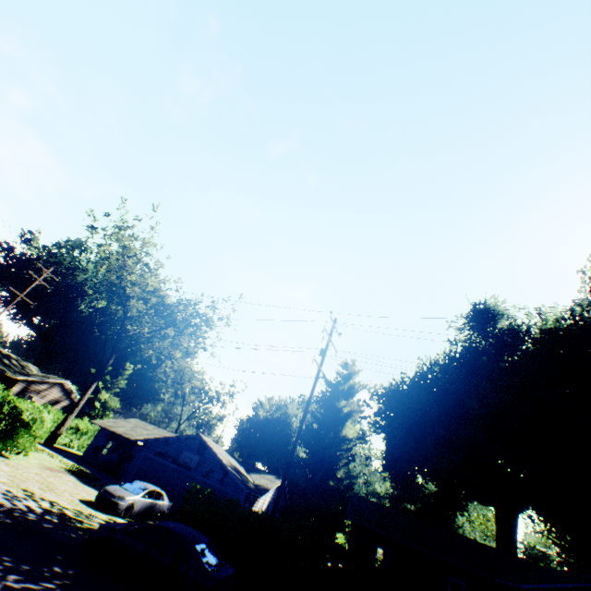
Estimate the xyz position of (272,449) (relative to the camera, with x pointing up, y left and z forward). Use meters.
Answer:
(-27.56, 4.06, 52.97)

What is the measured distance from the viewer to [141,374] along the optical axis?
2662 inches

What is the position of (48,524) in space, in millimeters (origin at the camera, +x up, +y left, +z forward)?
(-8233, 8862, 10602)

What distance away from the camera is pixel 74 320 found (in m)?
60.9

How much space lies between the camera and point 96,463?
30922 mm

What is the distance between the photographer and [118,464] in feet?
96.8

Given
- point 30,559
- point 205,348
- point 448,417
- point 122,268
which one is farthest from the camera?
point 205,348

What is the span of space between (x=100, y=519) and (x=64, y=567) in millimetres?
6928

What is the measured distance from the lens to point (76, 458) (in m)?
30.4

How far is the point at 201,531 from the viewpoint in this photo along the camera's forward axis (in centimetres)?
1318

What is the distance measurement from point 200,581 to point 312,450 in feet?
105

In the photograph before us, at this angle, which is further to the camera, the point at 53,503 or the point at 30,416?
the point at 30,416

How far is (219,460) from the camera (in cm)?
2420

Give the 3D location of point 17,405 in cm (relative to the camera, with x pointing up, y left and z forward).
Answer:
(-728, 1837, 1950)

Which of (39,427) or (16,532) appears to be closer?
(16,532)

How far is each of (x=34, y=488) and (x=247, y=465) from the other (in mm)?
21511

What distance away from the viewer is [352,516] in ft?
76.2

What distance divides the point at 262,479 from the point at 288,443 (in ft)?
88.7

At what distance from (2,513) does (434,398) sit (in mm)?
33165

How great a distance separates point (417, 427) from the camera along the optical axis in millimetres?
29156

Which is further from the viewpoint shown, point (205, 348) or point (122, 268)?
point (205, 348)

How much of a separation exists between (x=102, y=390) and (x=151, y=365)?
10.7 m

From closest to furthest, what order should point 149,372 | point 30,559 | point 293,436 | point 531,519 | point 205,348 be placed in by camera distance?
1. point 30,559
2. point 531,519
3. point 205,348
4. point 293,436
5. point 149,372
